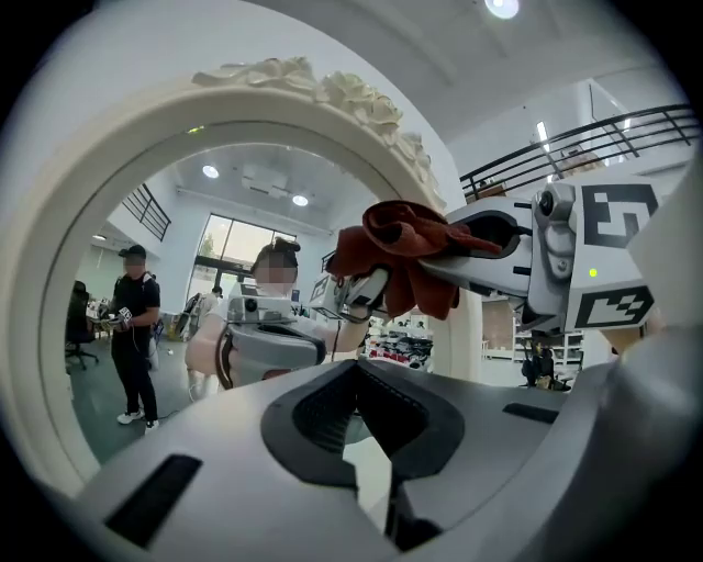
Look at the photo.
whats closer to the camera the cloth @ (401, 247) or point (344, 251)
The cloth @ (401, 247)
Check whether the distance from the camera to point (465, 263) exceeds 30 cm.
No
